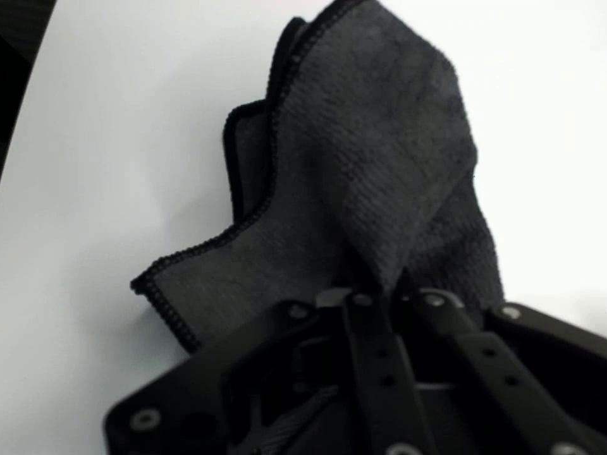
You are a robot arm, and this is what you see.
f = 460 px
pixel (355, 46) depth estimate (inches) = 5.4
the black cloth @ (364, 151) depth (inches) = 5.3
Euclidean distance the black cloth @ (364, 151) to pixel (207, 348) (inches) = 2.7
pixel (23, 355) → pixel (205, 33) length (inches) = 7.6
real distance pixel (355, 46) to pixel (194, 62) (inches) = 5.6
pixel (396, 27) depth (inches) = 5.6
